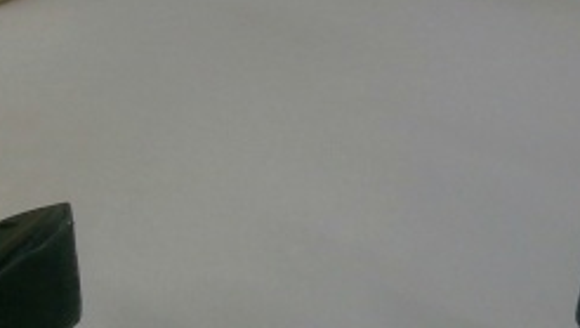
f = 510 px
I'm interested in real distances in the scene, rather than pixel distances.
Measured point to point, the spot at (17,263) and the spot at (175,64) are 241 mm apart.
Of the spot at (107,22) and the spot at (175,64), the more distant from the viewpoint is the spot at (107,22).
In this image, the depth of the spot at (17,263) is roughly 69 mm.
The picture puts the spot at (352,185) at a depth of 216 mm.
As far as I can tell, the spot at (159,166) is 228 mm from the camera.
